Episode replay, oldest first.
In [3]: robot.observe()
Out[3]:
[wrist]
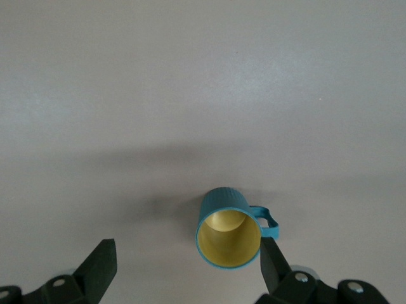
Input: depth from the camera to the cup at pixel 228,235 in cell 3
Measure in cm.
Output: about 37.0 centimetres
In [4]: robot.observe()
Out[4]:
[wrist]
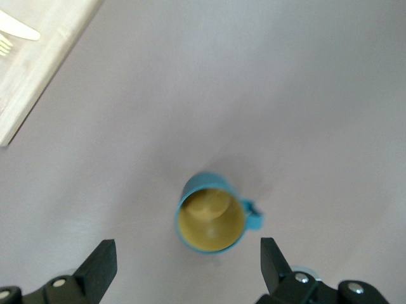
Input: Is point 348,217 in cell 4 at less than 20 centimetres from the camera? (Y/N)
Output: N
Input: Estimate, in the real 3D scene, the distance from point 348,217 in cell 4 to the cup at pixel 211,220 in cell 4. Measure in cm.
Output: about 22.2 centimetres
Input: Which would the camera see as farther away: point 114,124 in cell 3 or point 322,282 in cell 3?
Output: point 114,124 in cell 3
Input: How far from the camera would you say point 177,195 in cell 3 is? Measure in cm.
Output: about 38.4 centimetres
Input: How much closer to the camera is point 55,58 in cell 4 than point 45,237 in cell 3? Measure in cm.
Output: 6.0 centimetres
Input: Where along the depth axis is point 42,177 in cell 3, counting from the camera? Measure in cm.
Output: about 38.6 centimetres
